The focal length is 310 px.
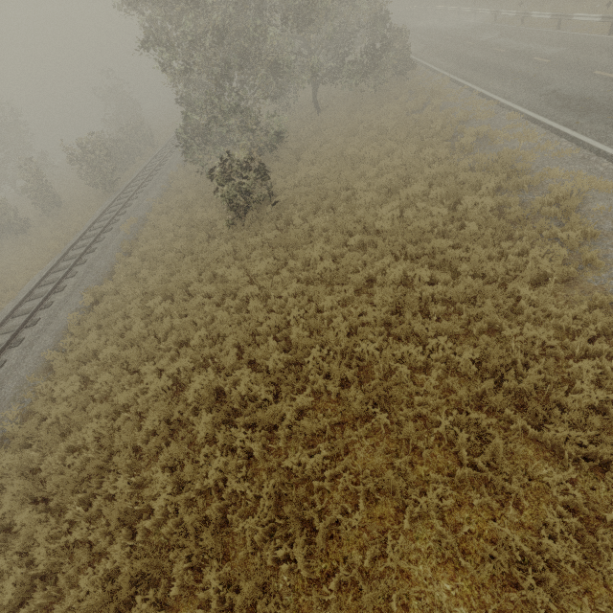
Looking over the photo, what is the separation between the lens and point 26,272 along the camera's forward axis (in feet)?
55.7

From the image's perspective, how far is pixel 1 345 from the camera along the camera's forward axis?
11.8 meters

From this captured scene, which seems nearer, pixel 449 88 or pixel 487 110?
pixel 487 110

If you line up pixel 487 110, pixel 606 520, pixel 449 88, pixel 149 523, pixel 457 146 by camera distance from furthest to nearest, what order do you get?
pixel 449 88 > pixel 487 110 > pixel 457 146 > pixel 149 523 > pixel 606 520

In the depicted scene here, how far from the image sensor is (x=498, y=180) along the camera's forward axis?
10.1 m

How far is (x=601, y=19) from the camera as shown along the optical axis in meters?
17.3

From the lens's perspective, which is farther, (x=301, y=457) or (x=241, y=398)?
(x=241, y=398)

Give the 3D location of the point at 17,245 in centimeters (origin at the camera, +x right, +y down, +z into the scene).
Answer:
(-2002, -422, 2125)

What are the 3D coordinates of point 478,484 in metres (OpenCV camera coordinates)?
(2.88, 2.98, 5.14)

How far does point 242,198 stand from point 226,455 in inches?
438

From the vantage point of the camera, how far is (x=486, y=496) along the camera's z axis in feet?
16.0

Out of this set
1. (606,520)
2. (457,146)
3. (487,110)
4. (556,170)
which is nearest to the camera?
(606,520)

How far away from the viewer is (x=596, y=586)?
4043 millimetres

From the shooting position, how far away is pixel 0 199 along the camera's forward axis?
74.9 ft

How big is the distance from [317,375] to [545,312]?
5.21m

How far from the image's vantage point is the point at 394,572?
185 inches

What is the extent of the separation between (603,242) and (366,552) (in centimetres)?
886

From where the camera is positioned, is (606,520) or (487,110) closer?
(606,520)

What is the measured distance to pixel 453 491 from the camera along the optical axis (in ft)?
16.0

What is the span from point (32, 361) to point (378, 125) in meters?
18.8

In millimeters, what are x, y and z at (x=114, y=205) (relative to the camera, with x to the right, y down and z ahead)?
(-12962, -6820, 20688)

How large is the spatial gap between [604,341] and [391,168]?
34.4ft
